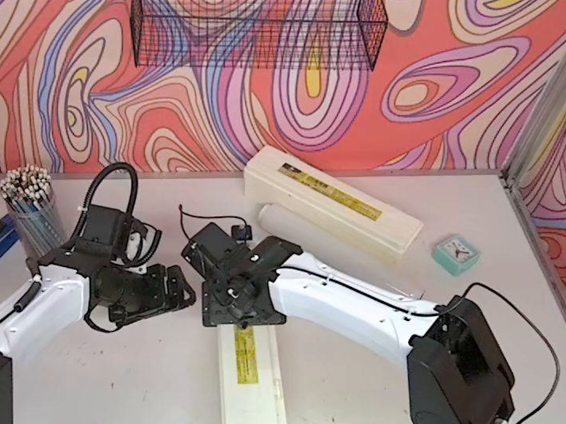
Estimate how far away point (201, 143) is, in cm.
120.9
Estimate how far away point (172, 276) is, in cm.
84.0
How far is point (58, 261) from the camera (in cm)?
67.4
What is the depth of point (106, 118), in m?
1.161
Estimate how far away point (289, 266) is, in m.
0.654
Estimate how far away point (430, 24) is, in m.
1.016
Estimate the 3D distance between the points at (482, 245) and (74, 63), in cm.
83.4
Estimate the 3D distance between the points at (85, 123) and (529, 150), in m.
0.911
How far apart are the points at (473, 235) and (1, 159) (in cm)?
97.1
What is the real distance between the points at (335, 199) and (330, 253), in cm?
10.0
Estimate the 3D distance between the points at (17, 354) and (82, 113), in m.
0.717
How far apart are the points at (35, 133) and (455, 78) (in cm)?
82.9
